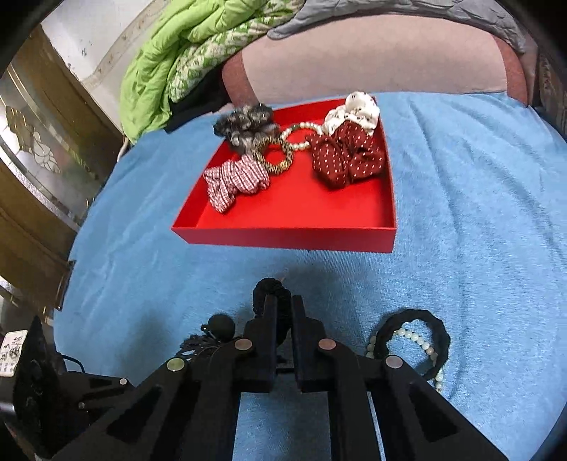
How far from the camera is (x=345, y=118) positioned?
0.732 feet

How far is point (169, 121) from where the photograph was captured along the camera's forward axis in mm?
561

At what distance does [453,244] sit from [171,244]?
12.84 inches

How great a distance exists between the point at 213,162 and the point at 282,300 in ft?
0.81

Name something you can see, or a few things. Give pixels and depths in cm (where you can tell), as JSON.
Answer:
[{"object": "black braided hair band", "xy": [270, 289]}, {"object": "pale bead bracelet", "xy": [414, 338]}, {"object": "pink cushion", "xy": [354, 64], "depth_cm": 31.1}, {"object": "green quilt", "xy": [184, 56]}]

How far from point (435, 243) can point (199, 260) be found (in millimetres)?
242

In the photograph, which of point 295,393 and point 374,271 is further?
point 374,271

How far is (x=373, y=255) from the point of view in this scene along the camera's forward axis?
170 millimetres

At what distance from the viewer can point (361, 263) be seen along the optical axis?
17.1 centimetres

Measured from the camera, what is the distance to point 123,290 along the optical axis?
0.26 m

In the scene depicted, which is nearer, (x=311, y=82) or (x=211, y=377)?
(x=211, y=377)

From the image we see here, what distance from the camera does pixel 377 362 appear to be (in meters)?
0.07

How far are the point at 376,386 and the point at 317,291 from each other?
0.11 m

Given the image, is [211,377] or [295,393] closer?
[211,377]

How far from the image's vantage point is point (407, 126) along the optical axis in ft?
0.77

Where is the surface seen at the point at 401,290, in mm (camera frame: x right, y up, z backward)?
(93, -35, -146)

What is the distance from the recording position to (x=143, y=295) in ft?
0.80

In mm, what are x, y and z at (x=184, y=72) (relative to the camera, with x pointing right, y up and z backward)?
(-263, 475, -418)
